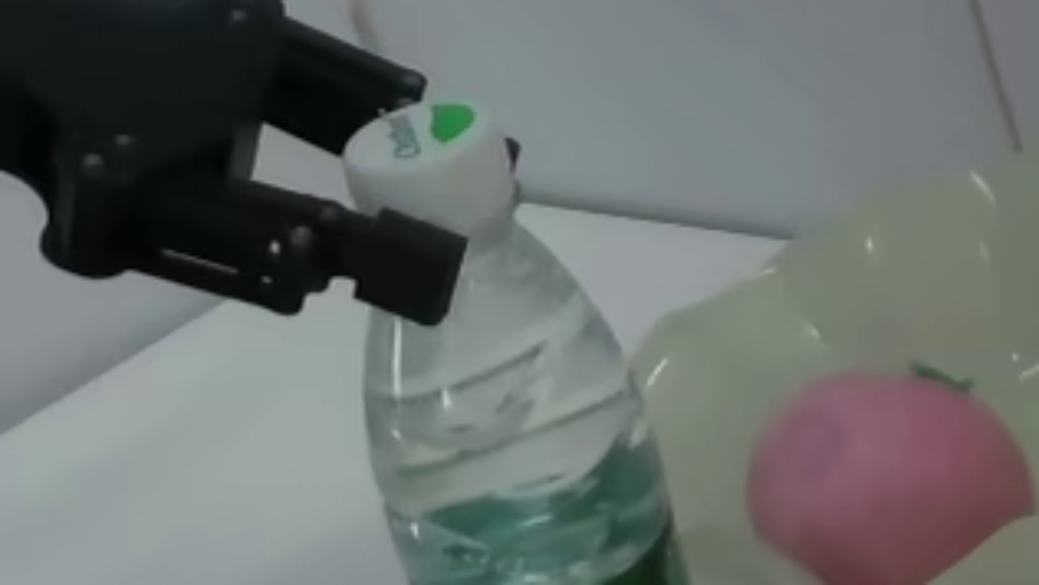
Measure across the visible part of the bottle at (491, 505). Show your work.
True size ≈ 5.6 cm
Edge pixels: (392, 534), (655, 459)
Size in the image = √((655 − 392)² + (534 − 459)²) = 273 px
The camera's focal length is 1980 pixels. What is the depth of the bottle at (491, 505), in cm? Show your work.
Distance = focal length × true size / size in the image = 1980 × 5.6 / 273 = 40.6 cm
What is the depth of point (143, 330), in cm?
94.7
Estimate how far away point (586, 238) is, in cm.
83.0
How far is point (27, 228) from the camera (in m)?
0.914
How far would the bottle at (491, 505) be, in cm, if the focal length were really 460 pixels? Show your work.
Distance = focal length × true size / size in the image = 460 × 5.6 / 273 = 9.4 cm
